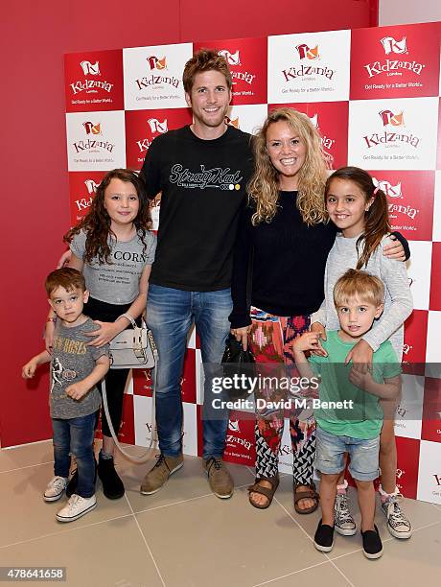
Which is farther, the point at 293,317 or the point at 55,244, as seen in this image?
the point at 55,244

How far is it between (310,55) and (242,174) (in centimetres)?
63

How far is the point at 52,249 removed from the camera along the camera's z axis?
299cm

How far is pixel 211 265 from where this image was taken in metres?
2.35

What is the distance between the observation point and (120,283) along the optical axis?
7.80 feet

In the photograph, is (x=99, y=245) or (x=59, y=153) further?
(x=59, y=153)

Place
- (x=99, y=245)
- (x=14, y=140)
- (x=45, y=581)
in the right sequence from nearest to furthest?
1. (x=45, y=581)
2. (x=99, y=245)
3. (x=14, y=140)

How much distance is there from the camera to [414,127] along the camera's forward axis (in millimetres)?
2287

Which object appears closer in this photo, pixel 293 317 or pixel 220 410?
pixel 293 317

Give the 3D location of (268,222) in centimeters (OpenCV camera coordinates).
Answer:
(19, -29, 217)

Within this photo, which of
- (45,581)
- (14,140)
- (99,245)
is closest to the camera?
(45,581)

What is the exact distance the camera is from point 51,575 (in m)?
2.02

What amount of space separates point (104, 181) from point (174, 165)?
32cm

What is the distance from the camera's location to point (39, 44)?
281 cm

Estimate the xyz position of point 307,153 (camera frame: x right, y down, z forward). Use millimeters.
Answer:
(341, -549, 2139)

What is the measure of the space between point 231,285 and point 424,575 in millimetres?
1332

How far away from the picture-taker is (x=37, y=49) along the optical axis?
281cm

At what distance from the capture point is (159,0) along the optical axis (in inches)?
125

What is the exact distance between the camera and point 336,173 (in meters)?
2.08

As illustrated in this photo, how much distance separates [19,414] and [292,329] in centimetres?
174

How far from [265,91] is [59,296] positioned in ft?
4.33

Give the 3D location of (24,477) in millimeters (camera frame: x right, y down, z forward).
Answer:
(-990, 927, 2744)

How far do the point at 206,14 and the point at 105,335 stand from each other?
2.24 meters
